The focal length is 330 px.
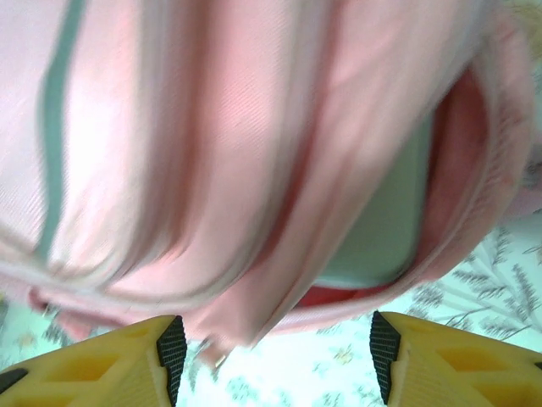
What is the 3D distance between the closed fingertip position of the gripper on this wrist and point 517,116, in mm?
126

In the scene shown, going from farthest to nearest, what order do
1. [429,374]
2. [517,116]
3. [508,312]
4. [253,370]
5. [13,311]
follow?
[13,311]
[253,370]
[508,312]
[517,116]
[429,374]

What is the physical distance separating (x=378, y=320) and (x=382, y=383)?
0.016 meters

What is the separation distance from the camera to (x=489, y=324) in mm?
184

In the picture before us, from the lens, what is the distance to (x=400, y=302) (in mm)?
198

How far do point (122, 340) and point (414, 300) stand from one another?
0.564 feet

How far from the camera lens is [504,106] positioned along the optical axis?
0.432 ft

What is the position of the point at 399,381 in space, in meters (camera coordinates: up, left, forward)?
(-0.041, -0.029, 0.075)

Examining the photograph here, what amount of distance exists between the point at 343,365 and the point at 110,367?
6.73 inches

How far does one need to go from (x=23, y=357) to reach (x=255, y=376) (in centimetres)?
20.4

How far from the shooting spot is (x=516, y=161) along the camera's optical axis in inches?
5.24

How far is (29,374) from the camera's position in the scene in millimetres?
61

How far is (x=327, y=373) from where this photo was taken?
20.5 centimetres

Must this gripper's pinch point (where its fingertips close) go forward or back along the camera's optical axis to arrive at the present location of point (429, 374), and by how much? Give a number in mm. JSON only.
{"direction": "back", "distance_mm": 32}

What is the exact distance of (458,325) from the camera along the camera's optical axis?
0.617 feet

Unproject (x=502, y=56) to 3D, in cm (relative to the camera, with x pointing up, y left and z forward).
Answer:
(5.9, -9.2, 13.1)

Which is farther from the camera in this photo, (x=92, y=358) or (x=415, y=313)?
(x=415, y=313)

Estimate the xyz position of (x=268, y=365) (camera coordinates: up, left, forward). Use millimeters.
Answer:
(-106, 3, 215)

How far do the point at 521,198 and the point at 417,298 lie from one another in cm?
8.1

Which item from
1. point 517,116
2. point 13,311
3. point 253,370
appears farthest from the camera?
point 13,311

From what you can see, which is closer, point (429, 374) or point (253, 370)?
point (429, 374)

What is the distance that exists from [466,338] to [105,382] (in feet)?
0.241

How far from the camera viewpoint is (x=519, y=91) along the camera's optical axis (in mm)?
132

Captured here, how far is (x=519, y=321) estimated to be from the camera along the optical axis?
180mm

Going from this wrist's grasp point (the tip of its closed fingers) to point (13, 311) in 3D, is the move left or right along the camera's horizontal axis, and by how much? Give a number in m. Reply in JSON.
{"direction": "left", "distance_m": 0.223}

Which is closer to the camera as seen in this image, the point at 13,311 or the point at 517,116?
the point at 517,116

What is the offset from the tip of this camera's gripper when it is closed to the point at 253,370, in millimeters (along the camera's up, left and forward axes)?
(-75, 14, 124)
